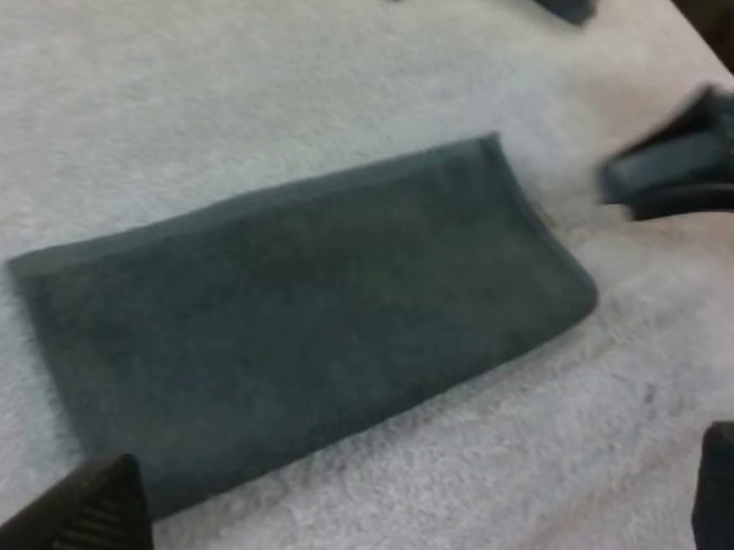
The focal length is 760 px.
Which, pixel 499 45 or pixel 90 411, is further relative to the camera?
pixel 499 45

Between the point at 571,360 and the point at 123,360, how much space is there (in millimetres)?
205

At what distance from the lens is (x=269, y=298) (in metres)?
0.325

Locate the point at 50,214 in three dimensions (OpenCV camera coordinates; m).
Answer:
(-0.124, -0.024, 0.307)

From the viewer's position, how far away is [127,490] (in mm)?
89

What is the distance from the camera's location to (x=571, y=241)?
0.396 metres

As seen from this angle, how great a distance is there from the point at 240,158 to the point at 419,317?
0.108 meters

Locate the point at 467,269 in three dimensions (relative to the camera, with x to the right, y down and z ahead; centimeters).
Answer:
(4.8, -0.2, 36.6)

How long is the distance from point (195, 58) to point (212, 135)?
41mm

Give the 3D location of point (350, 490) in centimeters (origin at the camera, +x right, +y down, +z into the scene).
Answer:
(-0.7, 8.6, 30.6)

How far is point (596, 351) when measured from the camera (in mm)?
375

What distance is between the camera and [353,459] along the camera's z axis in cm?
31.1

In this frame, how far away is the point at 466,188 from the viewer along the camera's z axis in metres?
0.384

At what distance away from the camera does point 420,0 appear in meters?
0.423

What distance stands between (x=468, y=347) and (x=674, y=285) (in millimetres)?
136

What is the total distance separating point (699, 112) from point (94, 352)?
0.265 meters

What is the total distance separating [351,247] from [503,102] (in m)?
0.134

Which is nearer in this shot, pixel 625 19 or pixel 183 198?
pixel 183 198

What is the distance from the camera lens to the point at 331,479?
305 mm

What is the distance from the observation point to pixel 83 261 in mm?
304
